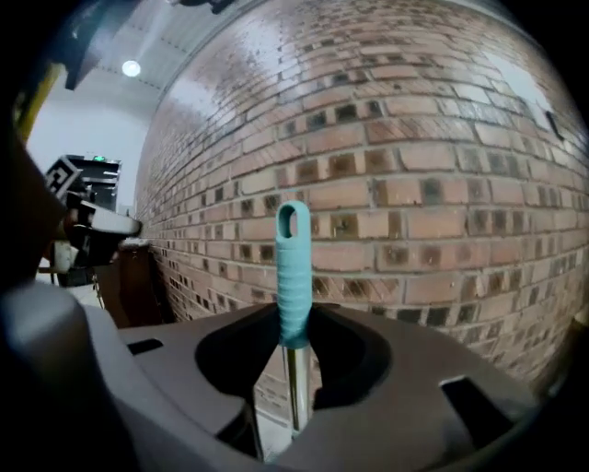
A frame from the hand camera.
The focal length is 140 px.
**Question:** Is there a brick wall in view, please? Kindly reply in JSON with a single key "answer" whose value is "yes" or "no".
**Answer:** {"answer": "yes"}

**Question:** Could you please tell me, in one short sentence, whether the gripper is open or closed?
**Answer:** The gripper is closed around an object.

**Question:** how far away is the teal ribbed handle seen at column 292, row 268 from the camera in this shot
Spell it out.
**Answer:** nine centimetres

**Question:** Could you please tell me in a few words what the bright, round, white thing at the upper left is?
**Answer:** A ceiling light

